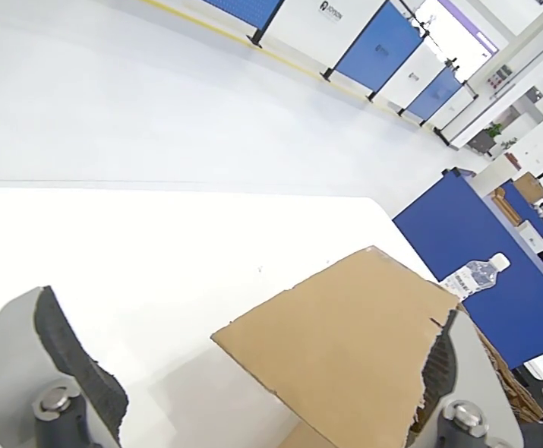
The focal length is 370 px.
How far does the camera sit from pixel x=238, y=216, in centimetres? 53.8 centimetres.
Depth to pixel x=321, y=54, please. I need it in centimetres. 434.0 centimetres.
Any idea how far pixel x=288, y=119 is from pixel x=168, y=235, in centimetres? 277.4 centimetres.
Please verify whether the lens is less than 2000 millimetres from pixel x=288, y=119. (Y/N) N.
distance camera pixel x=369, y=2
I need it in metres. 4.164 metres.
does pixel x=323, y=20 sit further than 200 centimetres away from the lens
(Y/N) Y.
